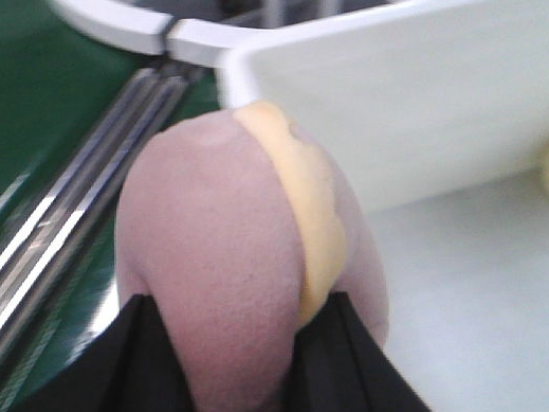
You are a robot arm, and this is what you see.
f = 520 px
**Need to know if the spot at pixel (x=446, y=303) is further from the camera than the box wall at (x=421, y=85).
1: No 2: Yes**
2

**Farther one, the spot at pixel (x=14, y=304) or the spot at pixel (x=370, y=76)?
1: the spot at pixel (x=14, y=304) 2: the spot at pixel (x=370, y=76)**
1

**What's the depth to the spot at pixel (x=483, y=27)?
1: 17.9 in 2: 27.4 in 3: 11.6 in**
3

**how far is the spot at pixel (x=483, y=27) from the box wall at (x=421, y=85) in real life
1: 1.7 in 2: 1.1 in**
1

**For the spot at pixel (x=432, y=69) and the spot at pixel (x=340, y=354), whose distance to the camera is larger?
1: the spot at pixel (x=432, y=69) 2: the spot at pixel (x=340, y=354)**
1

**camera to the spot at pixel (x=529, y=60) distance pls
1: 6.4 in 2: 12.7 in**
2

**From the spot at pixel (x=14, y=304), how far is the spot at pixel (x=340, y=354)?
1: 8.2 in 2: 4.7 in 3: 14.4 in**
3

